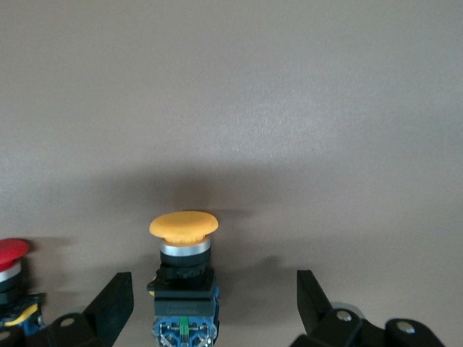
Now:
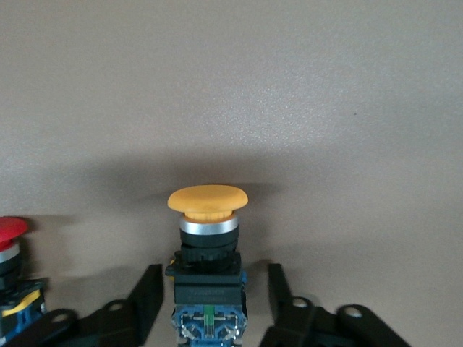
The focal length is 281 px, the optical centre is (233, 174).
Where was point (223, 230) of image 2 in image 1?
[196, 251]
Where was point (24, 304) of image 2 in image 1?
[23, 317]
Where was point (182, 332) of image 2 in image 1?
[161, 340]
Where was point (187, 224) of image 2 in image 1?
[165, 247]
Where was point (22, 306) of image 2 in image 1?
[22, 318]
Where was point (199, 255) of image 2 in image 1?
[175, 273]
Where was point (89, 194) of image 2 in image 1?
[83, 219]
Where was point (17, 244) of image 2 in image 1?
[18, 263]
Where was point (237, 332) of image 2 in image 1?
[209, 341]
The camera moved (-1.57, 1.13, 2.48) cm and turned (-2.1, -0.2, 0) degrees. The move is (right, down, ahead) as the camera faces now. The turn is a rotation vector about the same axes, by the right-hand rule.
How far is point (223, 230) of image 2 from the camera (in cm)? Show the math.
In image 1: (196, 251)
Lens distortion: small
With the camera's turn undone = (196, 251) rotated by (2.1, 0.2, 0) degrees = (197, 240)
Disparity in x = 197 - 223 = -26 px
Pixels from centre = 197 - 233 = -36 px
Depth = (focal length * move right - pixels from centre * move ahead) / disparity = (281 * (-1.57) - (-36) * 2.48) / (-26) = (-441.17 - (-89.28)) / (-26) = -351.89 / (-26) = 13.5 cm
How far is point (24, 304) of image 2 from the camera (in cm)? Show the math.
In image 1: (23, 317)
Lens distortion: small
With the camera's turn undone = (23, 317) rotated by (2.1, 0.2, 0) degrees = (28, 304)
Disparity in x = 28 - 24 = 4 px, too small to triangulate
Depth by eye ≈ 14.6 cm
